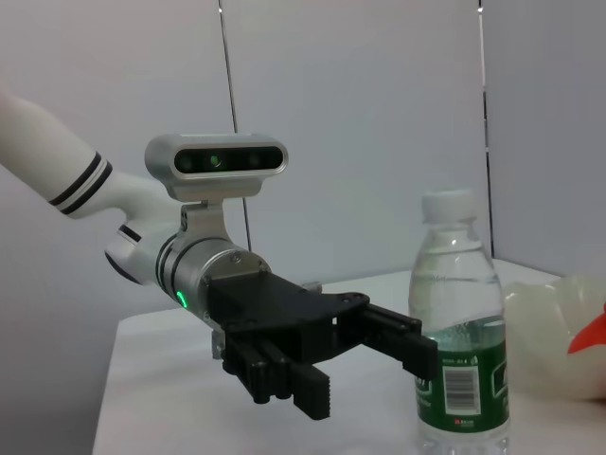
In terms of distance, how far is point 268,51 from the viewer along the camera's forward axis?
2.712 feet

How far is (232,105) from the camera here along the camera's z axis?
0.824 meters

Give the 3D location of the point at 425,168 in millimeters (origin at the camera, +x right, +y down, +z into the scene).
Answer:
(185, -96, 911)

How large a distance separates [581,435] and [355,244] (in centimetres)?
53.1

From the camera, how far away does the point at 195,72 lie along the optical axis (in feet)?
2.636

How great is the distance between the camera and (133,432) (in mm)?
460

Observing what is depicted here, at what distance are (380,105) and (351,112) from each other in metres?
0.047

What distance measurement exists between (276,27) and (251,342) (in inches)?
25.53

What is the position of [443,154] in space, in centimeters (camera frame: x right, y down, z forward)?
(21.4, -11.9, 91.5)

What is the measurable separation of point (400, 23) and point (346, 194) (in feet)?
0.884

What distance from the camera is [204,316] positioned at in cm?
36.1

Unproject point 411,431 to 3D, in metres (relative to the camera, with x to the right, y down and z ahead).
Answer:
(0.074, 0.148, 0.420)

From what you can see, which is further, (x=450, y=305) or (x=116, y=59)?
(x=116, y=59)

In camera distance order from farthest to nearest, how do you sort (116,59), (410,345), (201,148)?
(116,59), (201,148), (410,345)

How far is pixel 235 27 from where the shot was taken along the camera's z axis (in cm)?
81.1

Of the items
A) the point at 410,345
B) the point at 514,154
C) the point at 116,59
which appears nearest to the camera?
the point at 410,345

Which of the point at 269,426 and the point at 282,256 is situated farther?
the point at 282,256

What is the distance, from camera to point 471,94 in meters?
0.913

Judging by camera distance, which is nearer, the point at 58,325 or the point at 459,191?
the point at 459,191

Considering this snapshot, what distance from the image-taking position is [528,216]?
2.808 ft

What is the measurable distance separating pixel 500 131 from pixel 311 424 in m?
0.614

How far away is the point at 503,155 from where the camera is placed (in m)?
0.896

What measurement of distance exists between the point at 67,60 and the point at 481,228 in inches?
26.31
